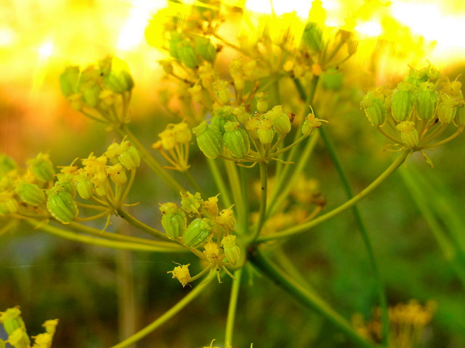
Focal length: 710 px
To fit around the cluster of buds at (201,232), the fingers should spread 1.2 cm.
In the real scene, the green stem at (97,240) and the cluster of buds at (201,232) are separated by 3.2 cm, point to point.
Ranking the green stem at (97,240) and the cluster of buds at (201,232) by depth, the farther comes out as the green stem.
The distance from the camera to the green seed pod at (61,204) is 10.1 cm.
